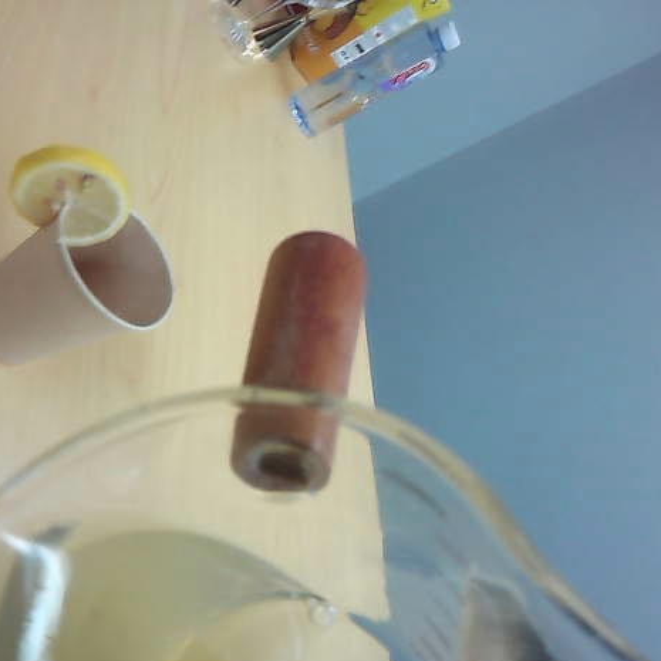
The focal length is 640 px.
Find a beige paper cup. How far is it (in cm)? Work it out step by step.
Pixel: (56, 297)
Endpoints: (48, 227), (79, 344)
Span in the image = √((79 - 48)² + (344 - 227)²) = 121 px
Actual span ≈ 6.2 cm
Depth = focal length × actual span / span in the image = 640 × 6.2 / 121 = 32.8 cm
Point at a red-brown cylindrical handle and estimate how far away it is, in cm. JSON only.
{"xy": [312, 297], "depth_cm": 10.3}
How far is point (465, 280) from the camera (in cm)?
217.3
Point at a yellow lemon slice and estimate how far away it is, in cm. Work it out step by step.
Pixel: (66, 184)
Endpoints: (53, 220), (95, 153)
Span in the image = √((95 - 53)² + (220 - 153)²) = 79 px
Actual span ≈ 3.9 cm
Depth = focal length × actual span / span in the image = 640 × 3.9 / 79 = 31.6 cm
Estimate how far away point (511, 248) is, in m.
2.135
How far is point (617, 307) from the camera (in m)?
1.822
